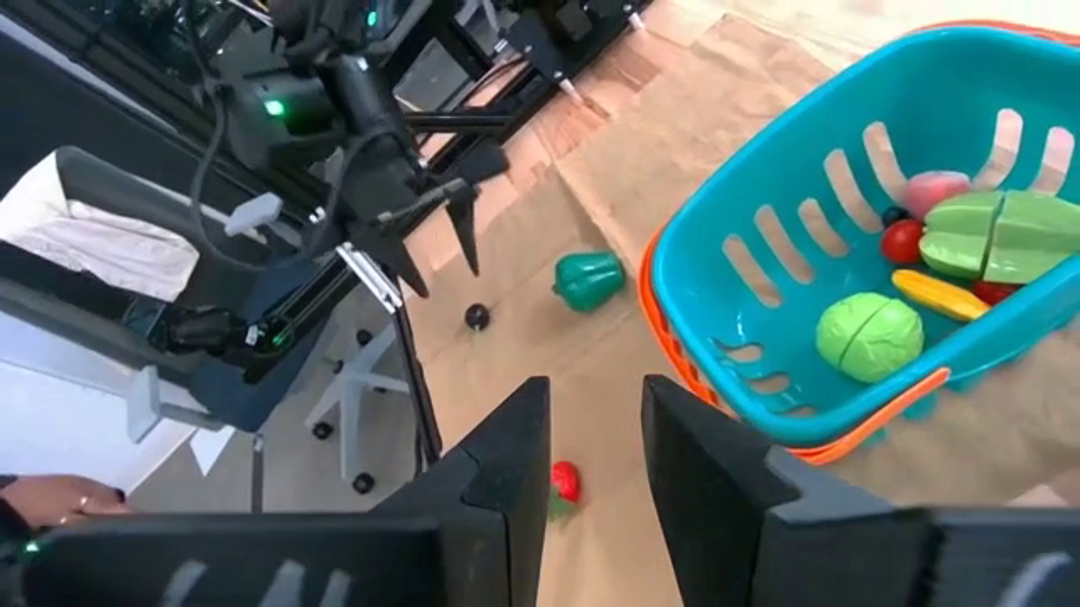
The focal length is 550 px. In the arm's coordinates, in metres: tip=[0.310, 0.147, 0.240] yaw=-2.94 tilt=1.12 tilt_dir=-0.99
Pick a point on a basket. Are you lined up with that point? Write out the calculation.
Basket: pixel (957, 73)
Where the gripper would land if lowered straight down: (878, 579)
Error right in the picture ≈ 0.127 m
Error up in the picture ≈ 0.228 m
Picture right, in the arm's axes = (cos(yaw), sin(yaw)) = (cos(-2.94), sin(-2.94)) = (-0.980, -0.200)
Picture up, in the arm's axes = (-sin(yaw), cos(yaw)) = (0.200, -0.980)
Move = error right × picture right + error up × picture up = 0.127 × (-0.980, -0.200) + 0.228 × (0.200, -0.980) = (-0.079, -0.249) m
Goal = tip + move = (0.310, 0.147) + (-0.079, -0.249) = (0.231, -0.102) m
Distance to move = √((-0.079)² + (-0.249)²) = 0.261 m
Lined up (within 0.02 m)? 0.261 ≥ 0.02, so no
